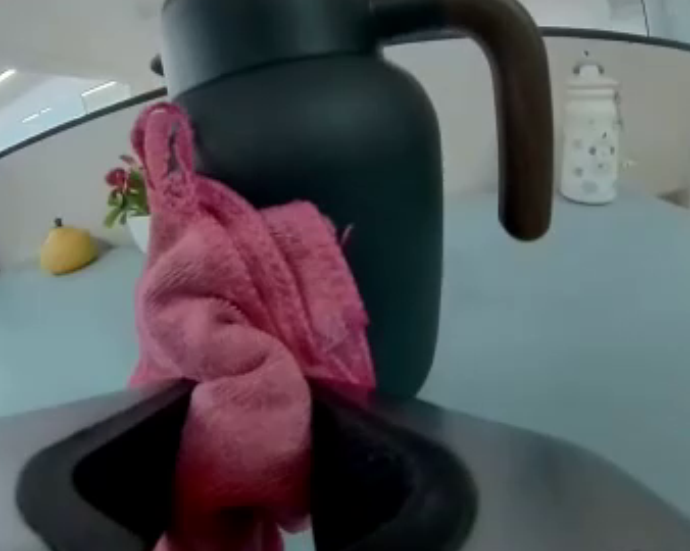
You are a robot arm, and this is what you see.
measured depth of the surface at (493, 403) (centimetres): 18
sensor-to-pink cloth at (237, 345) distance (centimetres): 8
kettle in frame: Yes.
